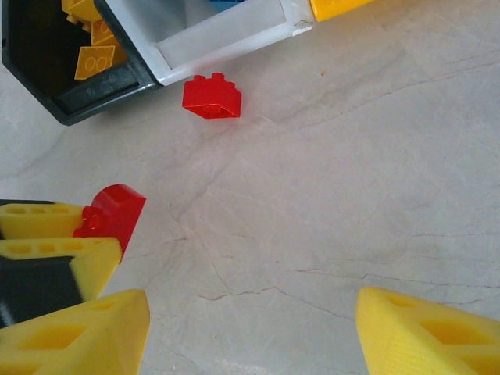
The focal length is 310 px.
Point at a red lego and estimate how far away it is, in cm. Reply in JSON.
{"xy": [212, 98], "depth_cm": 21.0}
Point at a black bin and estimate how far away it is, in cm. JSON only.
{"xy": [42, 43], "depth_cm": 27.1}
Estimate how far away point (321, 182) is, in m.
0.203
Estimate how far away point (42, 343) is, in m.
0.069
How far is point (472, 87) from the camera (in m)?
0.170
